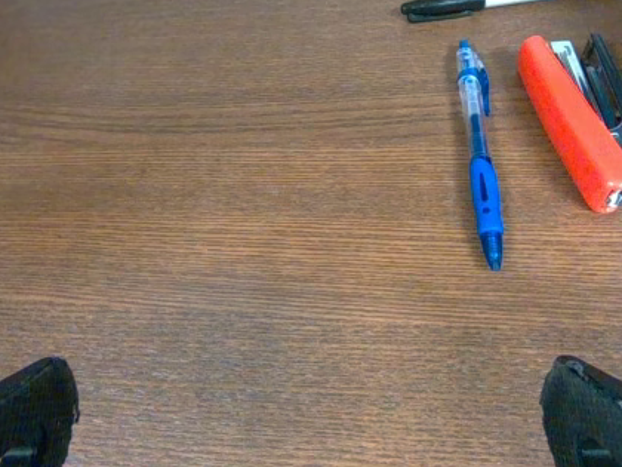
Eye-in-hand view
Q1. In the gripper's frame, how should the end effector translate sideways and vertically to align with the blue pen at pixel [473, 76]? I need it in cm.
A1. right by 8.6, up by 2.3

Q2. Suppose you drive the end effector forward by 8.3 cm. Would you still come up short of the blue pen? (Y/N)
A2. Y

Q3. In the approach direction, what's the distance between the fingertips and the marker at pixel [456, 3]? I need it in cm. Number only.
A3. 25.2

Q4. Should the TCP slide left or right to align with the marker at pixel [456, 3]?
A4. right

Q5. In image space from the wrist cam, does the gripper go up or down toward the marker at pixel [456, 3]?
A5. up

